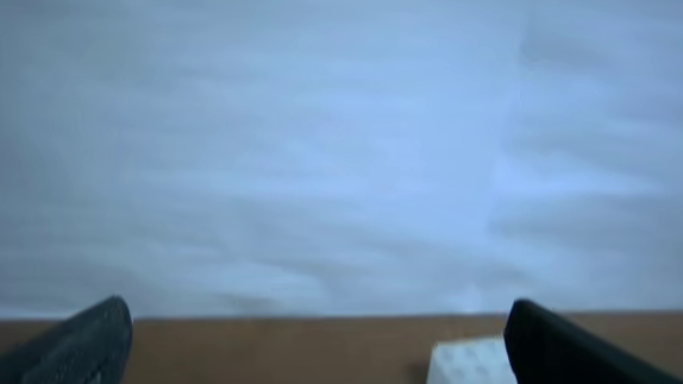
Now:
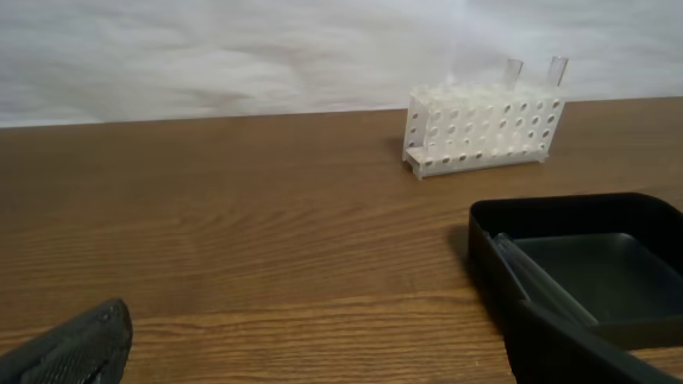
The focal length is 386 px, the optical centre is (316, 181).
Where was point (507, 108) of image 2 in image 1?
hidden
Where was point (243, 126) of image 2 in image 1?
[268, 335]
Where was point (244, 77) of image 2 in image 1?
[272, 285]
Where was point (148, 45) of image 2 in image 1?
[186, 257]
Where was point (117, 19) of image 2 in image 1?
[162, 237]
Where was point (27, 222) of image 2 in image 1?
out of view
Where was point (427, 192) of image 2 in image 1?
out of view
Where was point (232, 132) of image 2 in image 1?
[257, 344]
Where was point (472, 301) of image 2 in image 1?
out of view
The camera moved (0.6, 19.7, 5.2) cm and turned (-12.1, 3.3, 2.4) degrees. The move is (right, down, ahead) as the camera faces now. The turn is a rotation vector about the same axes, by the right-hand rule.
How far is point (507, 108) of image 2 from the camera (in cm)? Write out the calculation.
In image 1: hidden, so can't triangulate
Estimated depth ~ 43.7 cm
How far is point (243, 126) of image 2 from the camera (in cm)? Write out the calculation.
In image 1: (268, 335)
Lens distortion: small
Corrected for the turn = (268, 335) rotated by (12.1, -3.3, -2.4) degrees = (253, 250)
Disparity in y = 250 - 126 = 124 px
Pixels from centre = 250 - 181 = 69 px
Depth = (focal length * move down - pixels from centre * move ahead) / disparity = (386 * 19.7 - 69 * 5.2) / 124 = (7604.2 - 358.8) / 124 = 7245.4 / 124 = 58.4 cm
